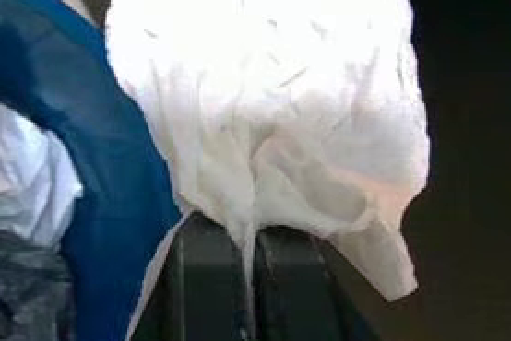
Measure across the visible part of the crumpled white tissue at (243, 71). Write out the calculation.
Real size ≈ 5.0 cm
Edges: (109, 59), (421, 89)
Size in pixels = sqrt((421 - 109)^2 + (89 - 59)^2) = 313 px
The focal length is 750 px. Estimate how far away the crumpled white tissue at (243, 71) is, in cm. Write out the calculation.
Depth = focal length * real size / size in pixels = 750 * 5.0 / 313 = 12.0 cm
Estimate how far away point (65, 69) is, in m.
0.478
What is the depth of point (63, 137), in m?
0.530
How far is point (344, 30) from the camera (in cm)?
11.5
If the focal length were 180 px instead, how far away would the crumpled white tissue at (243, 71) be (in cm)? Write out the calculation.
Depth = focal length * real size / size in pixels = 180 * 5.0 / 313 = 2.9 cm
